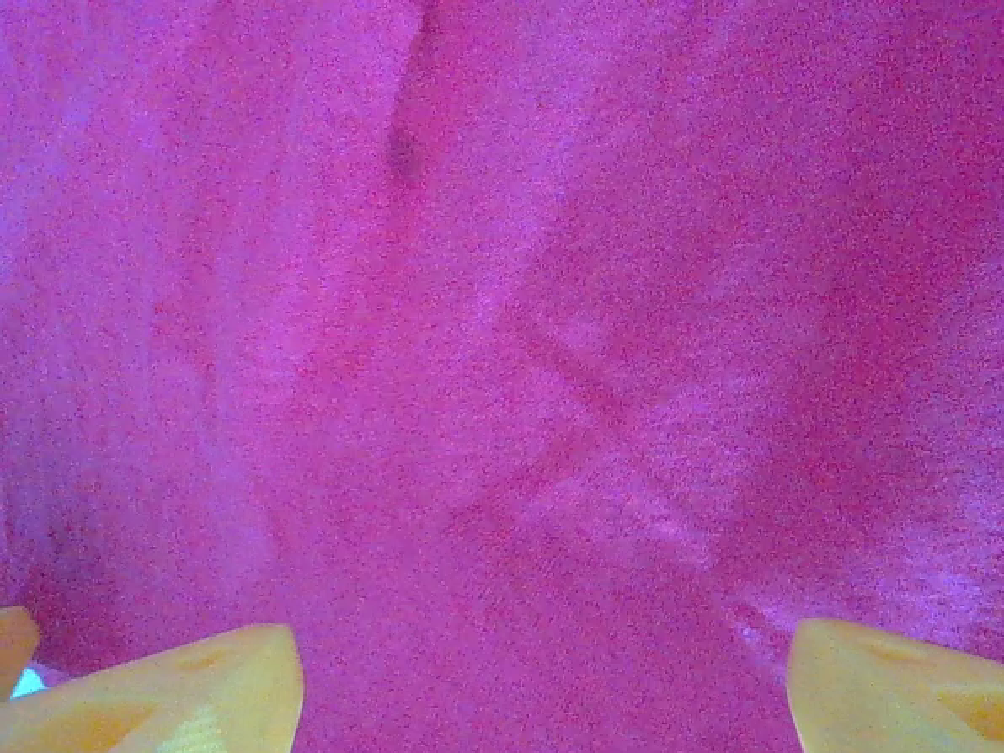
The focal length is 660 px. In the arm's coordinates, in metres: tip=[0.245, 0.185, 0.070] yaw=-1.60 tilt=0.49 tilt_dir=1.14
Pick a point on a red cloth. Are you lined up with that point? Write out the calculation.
Red cloth: at (536, 352)
Where the gripper would land: (662, 500)
Gap right in the image ~ -0.029 m
Gap up in the image ~ 0.031 m
Image right, in the arm's axes = (cos(yaw), sin(yaw)) = (cos(-1.60), sin(-1.60)) = (-0.029, -1.000)
Image up, in the arm's axes = (-sin(yaw), cos(yaw)) = (1.000, -0.029)
Move = gap right * image right + gap up * image up = -0.029 * (-0.029, -1.000) + 0.031 * (1.000, -0.029) = (0.032, 0.028) m
Goal = tip + move = (0.245, 0.185) + (0.032, 0.028) = (0.277, 0.213) m
Length of the move = sqrt(0.032**2 + 0.028**2) = 0.043 m
Lined up (within 0.02 m)? 0.043 >= 0.02, so no
